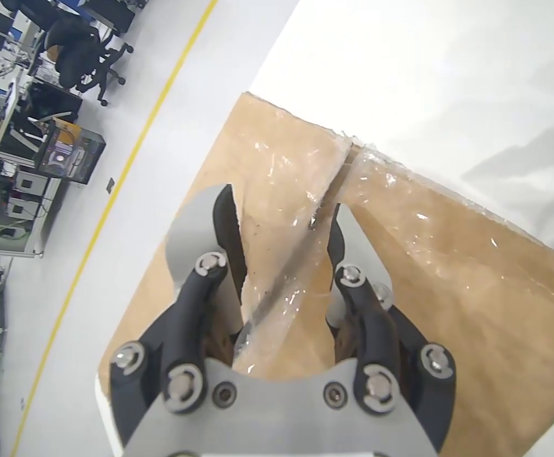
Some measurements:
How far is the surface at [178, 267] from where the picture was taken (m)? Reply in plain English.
The surface at [178, 267] lies at roughly 0.104 m from the camera.
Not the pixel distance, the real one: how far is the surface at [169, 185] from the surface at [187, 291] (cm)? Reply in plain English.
The distance separating the surface at [169, 185] and the surface at [187, 291] is roughly 173.8 cm.
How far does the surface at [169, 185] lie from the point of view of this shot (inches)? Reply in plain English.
The surface at [169, 185] sits 65.7 in from the camera.
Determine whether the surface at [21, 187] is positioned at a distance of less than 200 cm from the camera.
No.
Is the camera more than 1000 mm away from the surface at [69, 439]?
Yes.
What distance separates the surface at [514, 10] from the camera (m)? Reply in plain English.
The range from the camera to the surface at [514, 10] is 0.227 m.
